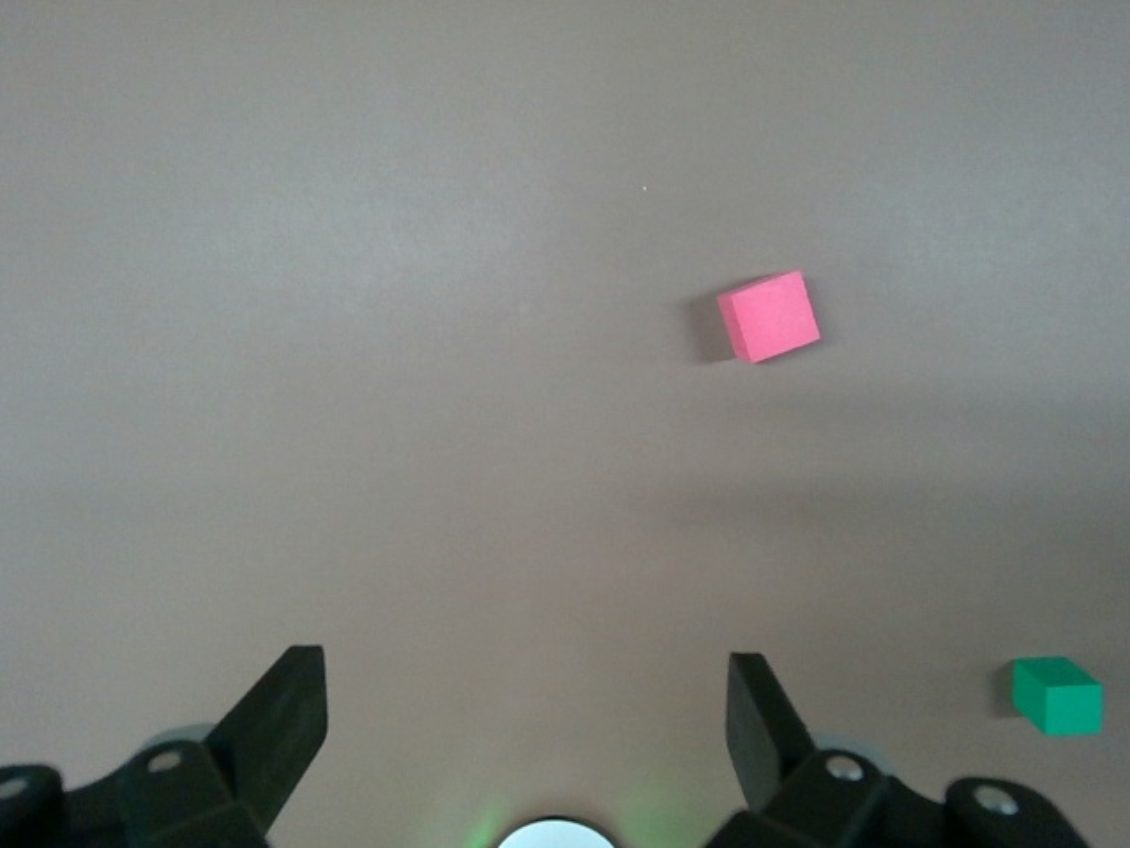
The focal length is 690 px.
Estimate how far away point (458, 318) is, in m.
0.624
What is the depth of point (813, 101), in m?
0.579
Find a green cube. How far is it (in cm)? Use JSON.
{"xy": [1056, 693], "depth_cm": 61.6}
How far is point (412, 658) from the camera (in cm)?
68.7
